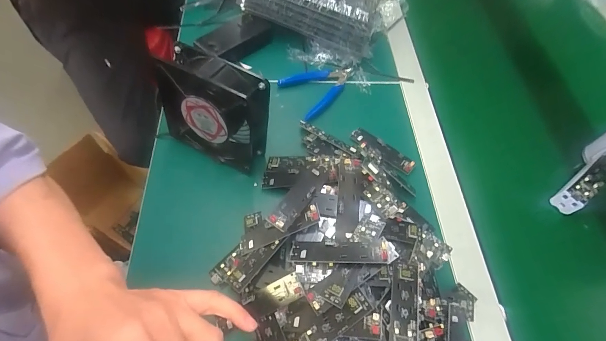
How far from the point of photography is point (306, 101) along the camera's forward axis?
47.6cm

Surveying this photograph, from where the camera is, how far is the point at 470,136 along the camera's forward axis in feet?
4.723

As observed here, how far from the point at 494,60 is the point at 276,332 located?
138.5cm

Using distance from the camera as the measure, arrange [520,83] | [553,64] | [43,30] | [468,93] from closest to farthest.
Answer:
[43,30] < [553,64] < [520,83] < [468,93]

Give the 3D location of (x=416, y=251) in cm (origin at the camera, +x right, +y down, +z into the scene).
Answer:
(11.2, 8.0, 32.5)

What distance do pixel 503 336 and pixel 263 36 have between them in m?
0.486

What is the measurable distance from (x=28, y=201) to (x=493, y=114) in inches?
58.13

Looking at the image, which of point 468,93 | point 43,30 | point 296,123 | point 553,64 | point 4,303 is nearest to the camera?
point 4,303

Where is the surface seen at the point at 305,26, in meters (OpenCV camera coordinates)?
(0.004, -0.222, 0.505)

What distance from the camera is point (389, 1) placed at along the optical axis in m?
0.592

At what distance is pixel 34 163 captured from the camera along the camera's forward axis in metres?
0.325

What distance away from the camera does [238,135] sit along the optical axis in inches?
16.62

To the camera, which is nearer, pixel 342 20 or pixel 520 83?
pixel 342 20

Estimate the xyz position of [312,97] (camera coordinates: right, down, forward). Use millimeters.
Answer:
(14, -107, 481)

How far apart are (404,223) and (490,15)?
48.98 inches

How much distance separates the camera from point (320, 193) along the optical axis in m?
0.349

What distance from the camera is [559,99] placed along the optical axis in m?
1.096

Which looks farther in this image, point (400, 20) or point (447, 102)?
point (447, 102)

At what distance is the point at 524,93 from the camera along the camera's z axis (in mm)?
1212

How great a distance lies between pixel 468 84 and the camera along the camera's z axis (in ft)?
4.742

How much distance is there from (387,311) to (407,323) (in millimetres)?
19

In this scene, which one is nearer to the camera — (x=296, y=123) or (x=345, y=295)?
(x=345, y=295)

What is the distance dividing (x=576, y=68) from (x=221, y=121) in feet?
3.867
